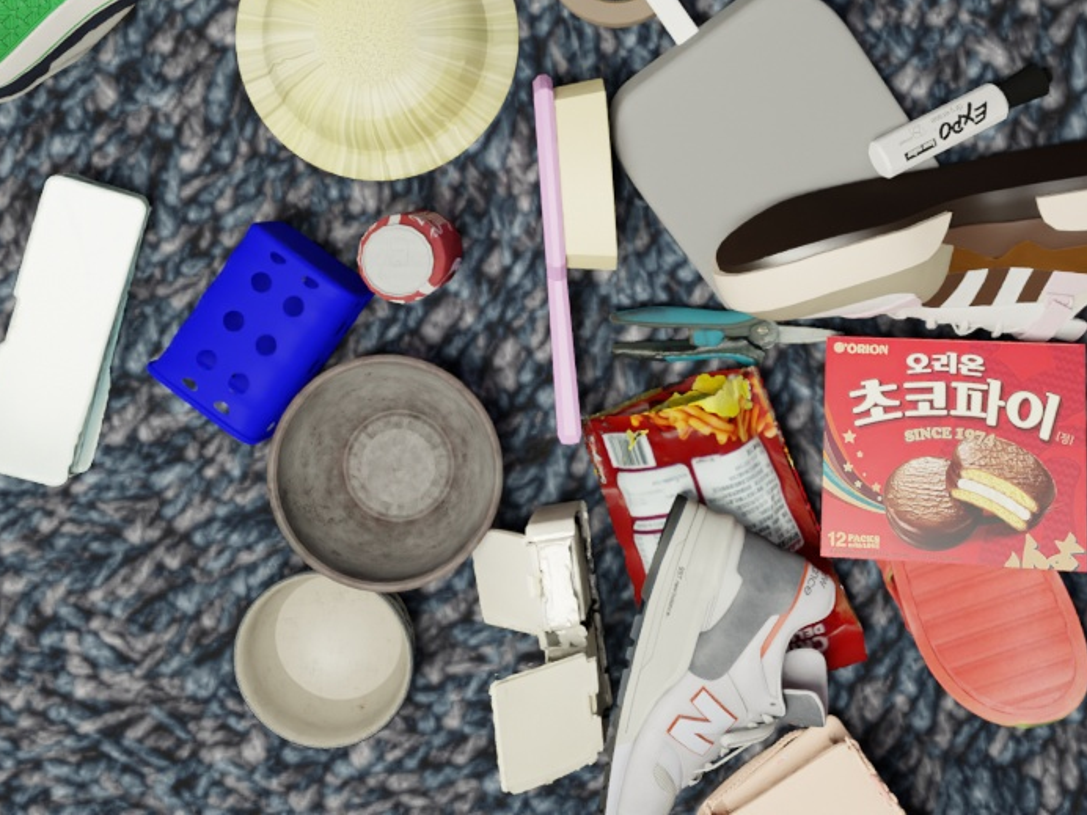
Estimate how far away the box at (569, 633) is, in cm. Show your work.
Opposite edges: (530, 517), (561, 777)
Real span ≈ 15.8 cm
Span in pixels = √((561 - 530)² + (777 - 517)²) = 262 px
Focal length ≈ 1440 px
Distance = focal length · real span / span in pixels = 1440 · 15.8 / 262 = 86.8 cm
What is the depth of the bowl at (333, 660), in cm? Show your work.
Opposite edges: (233, 660), (413, 660)
Real span ≈ 11.7 cm
Span in pixels = 413 - 233 = 180 px
Distance = focal length · real span / span in pixels = 1440 · 11.7 / 180 = 93.6 cm
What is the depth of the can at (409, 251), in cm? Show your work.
Opposite edges: (357, 255), (462, 255)
Real span ≈ 6.6 cm
Span in pixels = 462 - 357 = 105 px
Distance = focal length · real span / span in pixels = 1440 · 6.6 / 105 = 90.5 cm
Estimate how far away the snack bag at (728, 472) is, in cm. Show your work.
Opposite edges: (712, 371), (832, 669)
Real span ≈ 20.5 cm
Span in pixels = √((832 - 712)² + (669 - 371)²) = 321 px
Distance = focal length · real span / span in pixels = 1440 · 20.5 / 321 = 92.0 cm
